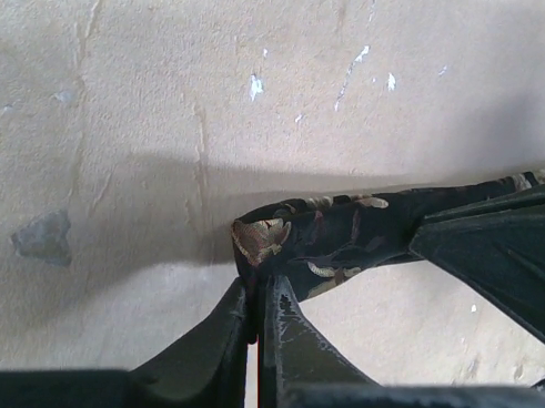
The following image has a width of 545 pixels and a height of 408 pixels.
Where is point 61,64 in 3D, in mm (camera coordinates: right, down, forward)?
(-58, -38, 133)

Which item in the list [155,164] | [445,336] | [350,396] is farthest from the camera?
[445,336]

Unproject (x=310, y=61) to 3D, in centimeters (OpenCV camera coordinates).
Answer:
(1.5, -5.4, 18.1)

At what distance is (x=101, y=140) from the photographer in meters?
0.144

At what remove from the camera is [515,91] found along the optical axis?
0.269m

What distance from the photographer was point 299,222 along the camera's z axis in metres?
0.164

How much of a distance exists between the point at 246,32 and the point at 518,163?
0.678 feet

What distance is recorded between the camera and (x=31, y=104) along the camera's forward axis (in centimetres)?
13.1

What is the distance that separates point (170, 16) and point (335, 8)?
6.9 cm

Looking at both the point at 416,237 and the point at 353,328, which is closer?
the point at 416,237

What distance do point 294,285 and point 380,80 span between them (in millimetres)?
98

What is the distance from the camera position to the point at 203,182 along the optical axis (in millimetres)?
167

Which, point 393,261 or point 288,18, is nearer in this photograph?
point 288,18

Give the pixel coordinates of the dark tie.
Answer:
(333,232)

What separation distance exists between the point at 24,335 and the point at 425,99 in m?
0.190

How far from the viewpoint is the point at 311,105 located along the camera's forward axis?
0.610 ft

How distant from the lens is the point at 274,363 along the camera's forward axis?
82mm

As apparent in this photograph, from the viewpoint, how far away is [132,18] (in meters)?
0.141
